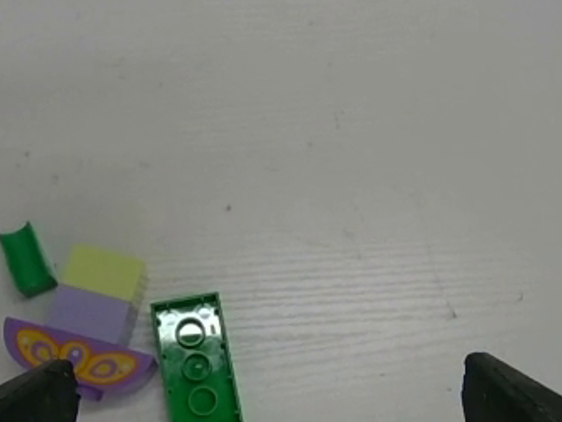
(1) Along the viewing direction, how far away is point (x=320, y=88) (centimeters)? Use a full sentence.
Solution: The distance from the camera to point (x=320, y=88) is 36.7 cm.
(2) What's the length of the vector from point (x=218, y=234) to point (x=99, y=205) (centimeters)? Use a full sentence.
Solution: Between point (x=218, y=234) and point (x=99, y=205), the distance is 5.9 cm.
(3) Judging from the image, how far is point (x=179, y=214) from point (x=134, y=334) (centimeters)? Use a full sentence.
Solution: Point (x=179, y=214) and point (x=134, y=334) sit about 6.3 cm from each other.
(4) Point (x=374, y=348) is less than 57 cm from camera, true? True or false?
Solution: True.
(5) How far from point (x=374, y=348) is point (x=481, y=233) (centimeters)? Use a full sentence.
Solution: A straight line from point (x=481, y=233) to point (x=374, y=348) would be 8.6 cm long.
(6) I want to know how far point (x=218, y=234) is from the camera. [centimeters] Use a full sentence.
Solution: Point (x=218, y=234) is at a depth of 33.2 cm.
